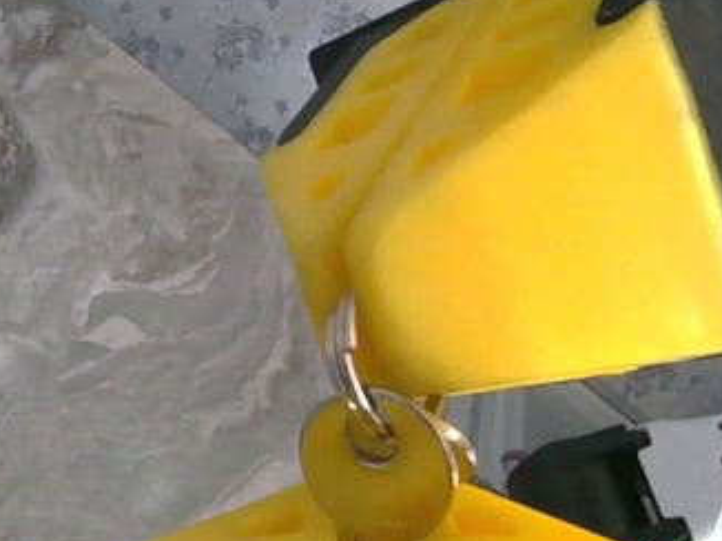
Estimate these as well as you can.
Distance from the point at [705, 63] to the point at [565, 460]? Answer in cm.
About 37.2 centimeters

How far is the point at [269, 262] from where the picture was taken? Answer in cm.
About 59.0 centimeters

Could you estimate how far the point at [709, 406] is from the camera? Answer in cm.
About 77.6 centimeters

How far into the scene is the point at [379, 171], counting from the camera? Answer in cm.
About 8.1 centimeters

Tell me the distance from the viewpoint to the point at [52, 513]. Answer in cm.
About 38.6 centimeters

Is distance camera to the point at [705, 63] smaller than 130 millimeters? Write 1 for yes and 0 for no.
1

